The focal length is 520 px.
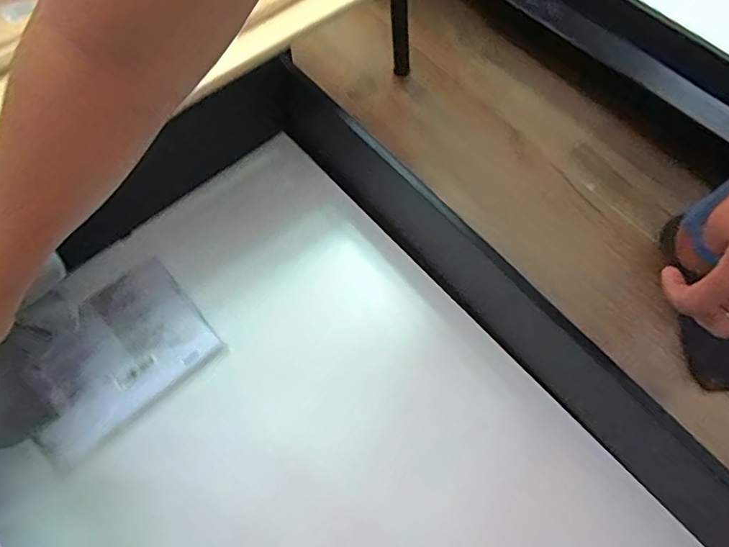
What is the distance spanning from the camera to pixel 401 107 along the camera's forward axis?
2.885 feet

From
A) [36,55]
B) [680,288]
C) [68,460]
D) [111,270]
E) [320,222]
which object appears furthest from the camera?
[320,222]

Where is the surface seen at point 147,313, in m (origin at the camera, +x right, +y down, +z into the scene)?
(-0.271, 0.050, 0.638)

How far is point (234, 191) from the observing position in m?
0.726

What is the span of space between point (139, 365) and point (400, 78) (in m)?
0.607

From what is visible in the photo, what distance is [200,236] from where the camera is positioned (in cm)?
69.7

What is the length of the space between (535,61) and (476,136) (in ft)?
0.484

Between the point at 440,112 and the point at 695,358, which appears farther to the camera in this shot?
the point at 440,112

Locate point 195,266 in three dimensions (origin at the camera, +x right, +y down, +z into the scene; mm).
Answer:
(-225, -9, 681)

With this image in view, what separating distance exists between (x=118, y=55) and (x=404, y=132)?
655 millimetres

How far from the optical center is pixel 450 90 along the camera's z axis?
0.873m

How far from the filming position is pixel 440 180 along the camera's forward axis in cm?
87.1

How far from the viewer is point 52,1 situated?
0.840 feet

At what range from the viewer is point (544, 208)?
2.663 feet

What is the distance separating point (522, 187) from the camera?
32.84 inches

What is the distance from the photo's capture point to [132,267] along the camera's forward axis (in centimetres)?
66.6

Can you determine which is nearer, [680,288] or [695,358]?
[680,288]

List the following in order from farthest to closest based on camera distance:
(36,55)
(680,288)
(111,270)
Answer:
(111,270), (680,288), (36,55)

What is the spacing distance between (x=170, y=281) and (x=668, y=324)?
643mm

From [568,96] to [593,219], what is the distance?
0.689 feet

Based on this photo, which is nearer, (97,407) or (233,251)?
(97,407)

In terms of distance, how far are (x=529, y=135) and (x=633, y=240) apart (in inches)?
9.10

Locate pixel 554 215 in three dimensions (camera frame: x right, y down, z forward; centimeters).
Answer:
(28.5, -8.7, 80.2)
